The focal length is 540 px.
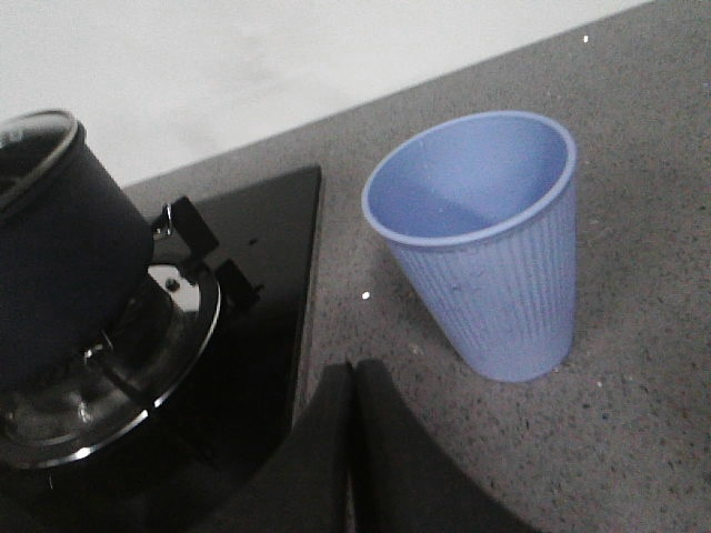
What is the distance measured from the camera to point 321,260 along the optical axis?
38.5 cm

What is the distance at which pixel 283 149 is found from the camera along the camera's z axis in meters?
0.536

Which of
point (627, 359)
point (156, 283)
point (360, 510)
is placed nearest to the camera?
point (360, 510)

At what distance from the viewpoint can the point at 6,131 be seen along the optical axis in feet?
1.096

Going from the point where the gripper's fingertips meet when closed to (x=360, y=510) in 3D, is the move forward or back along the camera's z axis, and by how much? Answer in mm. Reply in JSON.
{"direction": "back", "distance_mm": 19}

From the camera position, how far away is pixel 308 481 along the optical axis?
7.1 cm

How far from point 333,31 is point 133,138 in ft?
0.760

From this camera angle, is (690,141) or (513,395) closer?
(513,395)

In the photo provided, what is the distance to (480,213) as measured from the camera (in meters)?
0.255

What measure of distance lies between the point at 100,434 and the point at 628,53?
0.465 meters

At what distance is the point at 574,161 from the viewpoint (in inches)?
7.31

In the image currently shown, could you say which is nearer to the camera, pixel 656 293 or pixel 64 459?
pixel 656 293

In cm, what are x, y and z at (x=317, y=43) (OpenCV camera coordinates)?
(-4.0, -19.7, 51.2)

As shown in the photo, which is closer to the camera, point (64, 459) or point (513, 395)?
point (513, 395)

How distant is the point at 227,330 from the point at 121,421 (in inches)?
3.14

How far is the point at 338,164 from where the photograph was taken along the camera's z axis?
18.75 inches

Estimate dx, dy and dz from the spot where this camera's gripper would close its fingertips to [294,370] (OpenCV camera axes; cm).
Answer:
(-3.8, 3.4, 19.4)

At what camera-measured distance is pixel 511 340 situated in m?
0.226

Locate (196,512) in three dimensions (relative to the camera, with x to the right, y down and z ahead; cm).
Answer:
(-7.9, 12.4, 26.4)

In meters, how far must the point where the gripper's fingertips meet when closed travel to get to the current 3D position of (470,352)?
0.139

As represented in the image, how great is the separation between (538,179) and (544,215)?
0.046m

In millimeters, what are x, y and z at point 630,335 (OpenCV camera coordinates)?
(125, 38, 253)

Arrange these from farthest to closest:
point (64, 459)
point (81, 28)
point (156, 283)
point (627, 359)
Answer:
point (81, 28) → point (156, 283) → point (64, 459) → point (627, 359)

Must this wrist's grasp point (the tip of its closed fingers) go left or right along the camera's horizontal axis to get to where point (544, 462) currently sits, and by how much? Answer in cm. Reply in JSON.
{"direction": "right", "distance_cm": 7.5}

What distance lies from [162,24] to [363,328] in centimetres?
35.3

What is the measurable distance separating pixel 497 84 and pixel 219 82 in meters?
0.262

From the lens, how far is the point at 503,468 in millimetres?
229
